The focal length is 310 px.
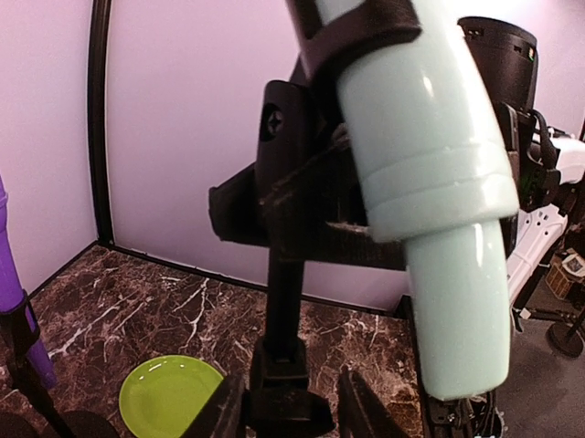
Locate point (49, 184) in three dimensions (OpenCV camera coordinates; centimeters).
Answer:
(-46.6, -7.0, 50.0)

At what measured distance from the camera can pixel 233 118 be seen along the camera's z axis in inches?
21.60

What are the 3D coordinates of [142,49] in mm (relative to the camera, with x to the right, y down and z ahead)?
(-284, -341, 519)

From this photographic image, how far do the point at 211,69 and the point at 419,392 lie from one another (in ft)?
2.15

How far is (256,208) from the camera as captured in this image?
3.76 inches

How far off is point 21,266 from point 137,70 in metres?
0.45

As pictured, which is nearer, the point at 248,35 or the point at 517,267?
the point at 517,267

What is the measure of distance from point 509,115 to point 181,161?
1.950 ft

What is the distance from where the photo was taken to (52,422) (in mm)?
208

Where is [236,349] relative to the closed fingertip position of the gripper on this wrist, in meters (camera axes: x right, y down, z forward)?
(-0.078, 0.150, 0.369)

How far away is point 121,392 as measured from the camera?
0.33 meters

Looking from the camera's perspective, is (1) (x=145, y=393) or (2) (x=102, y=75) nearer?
(1) (x=145, y=393)

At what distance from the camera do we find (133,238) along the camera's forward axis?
71.2cm

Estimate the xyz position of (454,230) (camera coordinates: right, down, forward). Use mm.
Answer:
(29, 2, 48)

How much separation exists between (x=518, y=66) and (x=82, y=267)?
2.395 ft

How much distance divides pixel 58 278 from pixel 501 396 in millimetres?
860

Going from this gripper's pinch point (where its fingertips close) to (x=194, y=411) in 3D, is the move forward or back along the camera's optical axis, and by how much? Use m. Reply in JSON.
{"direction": "forward", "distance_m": 0.254}

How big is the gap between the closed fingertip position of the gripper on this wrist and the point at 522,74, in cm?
20.3

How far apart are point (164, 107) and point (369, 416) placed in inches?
24.48

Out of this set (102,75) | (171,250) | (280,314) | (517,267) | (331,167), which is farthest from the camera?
(171,250)

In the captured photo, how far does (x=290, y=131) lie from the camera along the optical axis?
0.08 m

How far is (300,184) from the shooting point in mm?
73

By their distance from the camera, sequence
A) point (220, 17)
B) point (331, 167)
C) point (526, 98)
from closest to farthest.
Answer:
point (331, 167)
point (526, 98)
point (220, 17)

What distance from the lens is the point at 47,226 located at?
0.51 meters

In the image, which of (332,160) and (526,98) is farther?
(526,98)

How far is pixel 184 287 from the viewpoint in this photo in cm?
57.2

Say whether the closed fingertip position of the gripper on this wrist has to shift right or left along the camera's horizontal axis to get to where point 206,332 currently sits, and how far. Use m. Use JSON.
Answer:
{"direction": "left", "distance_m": 0.131}
